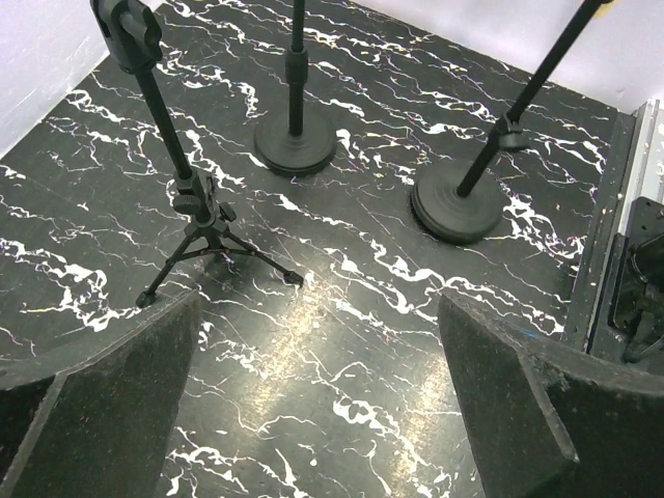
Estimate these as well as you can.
Can you tell if the tripod stand seen at (192, 197) is more than 20 centimetres away from the camera? (Y/N) Y
Can you tell if the point at (382, 158) is more than 30 centimetres away from the camera? (Y/N) Y
Can you tell if the point at (348, 119) is more than 40 centimetres away from the camera? (Y/N) Y
Can you tell if the point at (554, 30) is more than 30 centimetres away from the camera? (Y/N) Y
